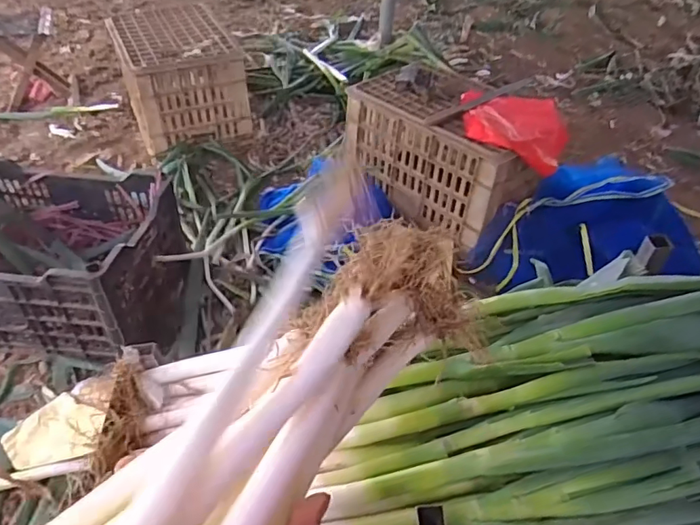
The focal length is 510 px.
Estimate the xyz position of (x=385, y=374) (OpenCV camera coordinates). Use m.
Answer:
(0.029, 0.091, 0.413)

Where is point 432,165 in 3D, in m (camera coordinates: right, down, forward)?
(0.206, -0.241, 1.262)

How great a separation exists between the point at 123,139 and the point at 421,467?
1507mm

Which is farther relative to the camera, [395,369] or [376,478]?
[376,478]

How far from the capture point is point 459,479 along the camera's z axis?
54.0 cm

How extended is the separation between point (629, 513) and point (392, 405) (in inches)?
10.31

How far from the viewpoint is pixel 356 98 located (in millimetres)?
1334

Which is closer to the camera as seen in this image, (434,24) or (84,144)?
(84,144)

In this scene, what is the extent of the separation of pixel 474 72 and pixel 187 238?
1.51 m

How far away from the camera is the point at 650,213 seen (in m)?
1.22

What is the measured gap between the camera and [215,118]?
1592 mm

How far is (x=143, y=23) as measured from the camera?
1637 mm

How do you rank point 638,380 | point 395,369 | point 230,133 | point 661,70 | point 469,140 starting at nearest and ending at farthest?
point 395,369 < point 638,380 < point 469,140 < point 230,133 < point 661,70

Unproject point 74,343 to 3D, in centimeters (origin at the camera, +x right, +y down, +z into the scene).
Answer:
(-54.8, 16.2, 102.9)

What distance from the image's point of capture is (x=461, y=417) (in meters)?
0.58

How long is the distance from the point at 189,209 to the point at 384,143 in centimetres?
56.1

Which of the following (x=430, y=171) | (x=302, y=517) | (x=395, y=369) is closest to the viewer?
(x=302, y=517)

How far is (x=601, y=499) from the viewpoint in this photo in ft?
1.68

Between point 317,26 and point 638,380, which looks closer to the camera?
point 638,380

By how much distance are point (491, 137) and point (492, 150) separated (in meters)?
0.04

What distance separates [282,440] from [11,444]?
79.2 cm

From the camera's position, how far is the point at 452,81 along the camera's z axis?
141.4 centimetres

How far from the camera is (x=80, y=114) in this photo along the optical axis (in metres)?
1.77
